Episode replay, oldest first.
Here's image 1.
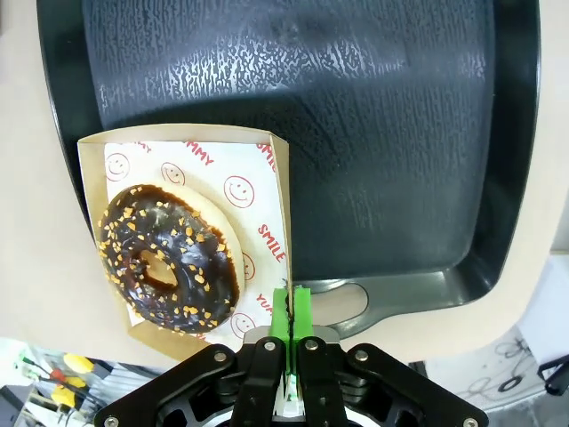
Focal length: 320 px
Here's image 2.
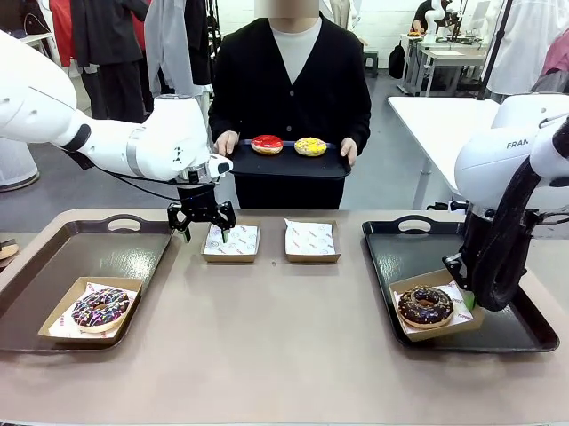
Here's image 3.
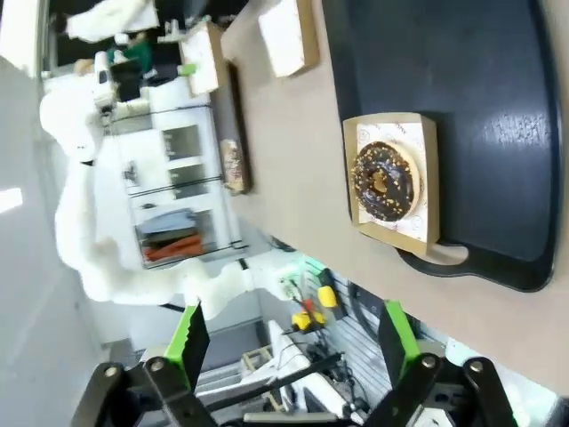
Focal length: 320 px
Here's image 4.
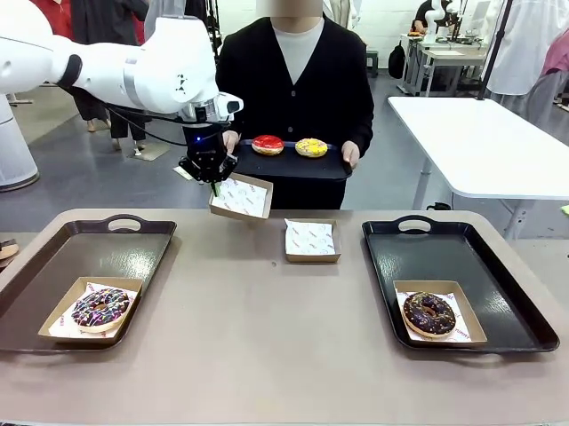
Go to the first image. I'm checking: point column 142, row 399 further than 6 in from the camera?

nope

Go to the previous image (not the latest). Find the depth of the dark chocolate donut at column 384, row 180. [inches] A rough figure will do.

It's about 13 in away.

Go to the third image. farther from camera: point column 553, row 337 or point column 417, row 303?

Point column 417, row 303 is further away.

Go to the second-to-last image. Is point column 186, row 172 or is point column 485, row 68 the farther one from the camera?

Probably point column 186, row 172.

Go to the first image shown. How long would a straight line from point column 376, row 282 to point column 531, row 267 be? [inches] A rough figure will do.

Best guess: 6 in.

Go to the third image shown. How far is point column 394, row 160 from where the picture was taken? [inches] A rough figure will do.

The camera is 13 in from point column 394, row 160.

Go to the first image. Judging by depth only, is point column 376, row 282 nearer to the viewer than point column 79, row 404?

yep

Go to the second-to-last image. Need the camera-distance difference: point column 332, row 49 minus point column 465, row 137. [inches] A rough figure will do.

Point column 332, row 49 sits 4 in further back.

